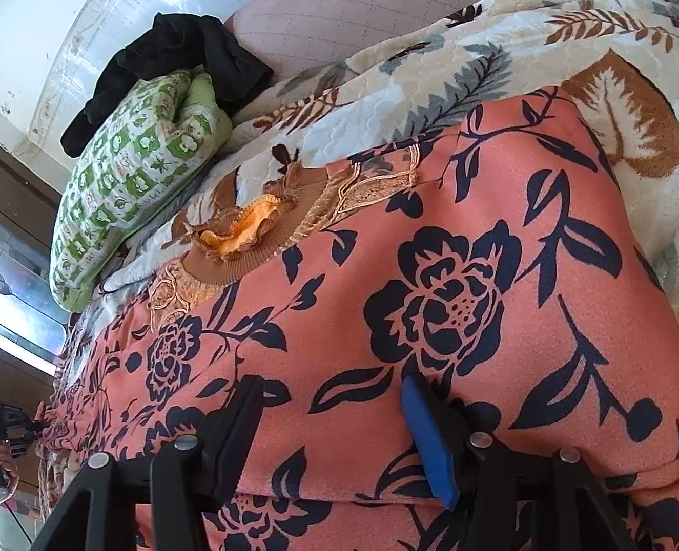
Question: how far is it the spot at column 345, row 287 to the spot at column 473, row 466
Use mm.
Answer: 93

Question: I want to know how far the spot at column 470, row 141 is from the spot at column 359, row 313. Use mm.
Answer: 102

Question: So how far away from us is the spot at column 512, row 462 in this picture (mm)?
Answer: 61

